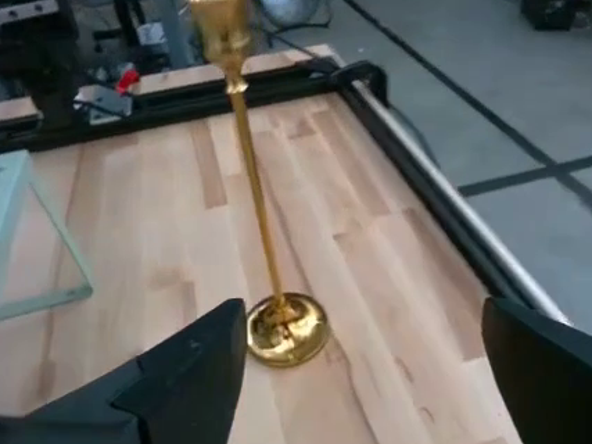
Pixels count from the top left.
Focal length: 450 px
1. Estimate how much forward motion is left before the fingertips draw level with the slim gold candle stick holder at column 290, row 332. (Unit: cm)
19.8 cm
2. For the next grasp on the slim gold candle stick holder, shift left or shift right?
left
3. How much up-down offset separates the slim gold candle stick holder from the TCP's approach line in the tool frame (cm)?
down 12.2 cm
